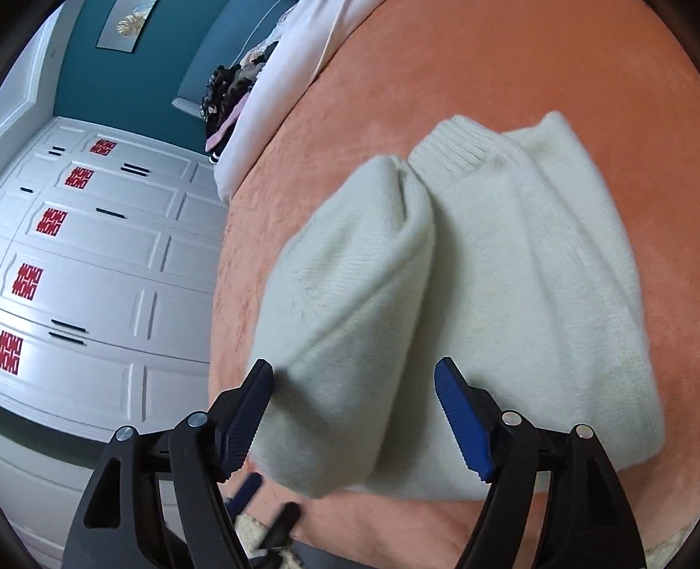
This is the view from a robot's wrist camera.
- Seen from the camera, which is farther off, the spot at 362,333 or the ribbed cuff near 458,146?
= ribbed cuff near 458,146
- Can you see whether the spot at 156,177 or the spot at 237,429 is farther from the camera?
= spot at 156,177
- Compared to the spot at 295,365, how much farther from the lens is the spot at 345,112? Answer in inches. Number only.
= 11.0
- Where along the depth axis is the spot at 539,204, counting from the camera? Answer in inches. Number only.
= 4.7
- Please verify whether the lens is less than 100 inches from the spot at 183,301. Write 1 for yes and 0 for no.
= 1
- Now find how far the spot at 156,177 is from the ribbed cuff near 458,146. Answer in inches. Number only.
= 79.0
